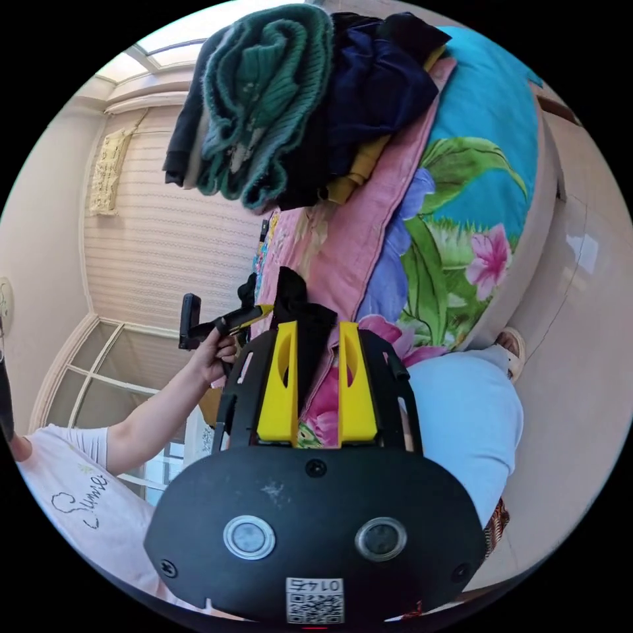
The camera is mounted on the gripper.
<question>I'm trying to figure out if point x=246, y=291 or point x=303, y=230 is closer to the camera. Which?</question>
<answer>Point x=303, y=230 is nearer.</answer>
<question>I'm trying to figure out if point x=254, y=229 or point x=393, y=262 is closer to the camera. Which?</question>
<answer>Point x=393, y=262 is nearer.</answer>
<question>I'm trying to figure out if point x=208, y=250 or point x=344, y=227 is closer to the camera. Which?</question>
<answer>Point x=344, y=227 is nearer.</answer>
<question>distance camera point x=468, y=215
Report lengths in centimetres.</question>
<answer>It's 10.2 centimeters away.</answer>
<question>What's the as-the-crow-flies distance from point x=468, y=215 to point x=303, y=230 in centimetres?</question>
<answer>It comes to 32.4 centimeters.</answer>
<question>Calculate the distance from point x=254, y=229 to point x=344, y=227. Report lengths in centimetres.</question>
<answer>184.6 centimeters or so.</answer>
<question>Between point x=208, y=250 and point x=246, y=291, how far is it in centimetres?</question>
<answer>Estimated: 101.6 centimeters.</answer>
